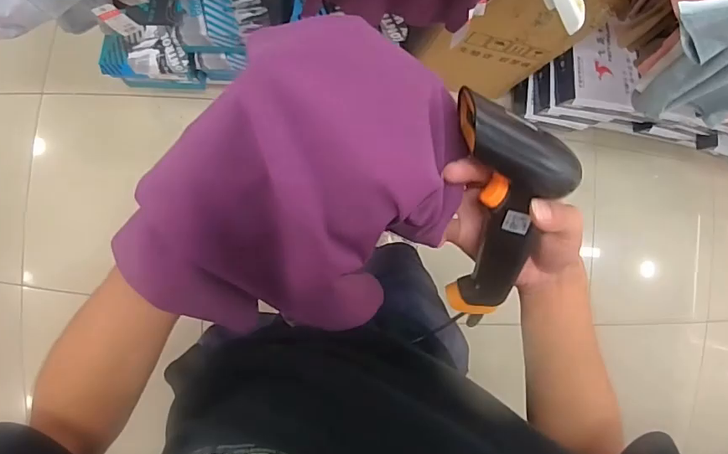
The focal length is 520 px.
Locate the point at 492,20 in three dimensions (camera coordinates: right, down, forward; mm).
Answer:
(260, -417, 958)

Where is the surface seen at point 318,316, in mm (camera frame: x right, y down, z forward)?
(-35, 69, 393)

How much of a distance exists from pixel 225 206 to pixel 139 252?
7.6 centimetres

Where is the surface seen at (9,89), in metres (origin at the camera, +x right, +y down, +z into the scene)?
(-1.013, -0.392, 1.178)

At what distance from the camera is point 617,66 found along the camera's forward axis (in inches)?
43.46

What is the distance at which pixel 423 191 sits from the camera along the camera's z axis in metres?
0.290

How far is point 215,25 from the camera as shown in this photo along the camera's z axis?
37.87 inches

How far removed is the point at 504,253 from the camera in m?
0.364

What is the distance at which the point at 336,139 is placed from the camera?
264 mm

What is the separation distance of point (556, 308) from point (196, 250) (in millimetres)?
287

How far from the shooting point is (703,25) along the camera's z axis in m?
0.540

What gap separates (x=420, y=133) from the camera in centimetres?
28.8

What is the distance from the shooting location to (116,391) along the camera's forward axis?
0.339 metres

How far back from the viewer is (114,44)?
102.2 cm
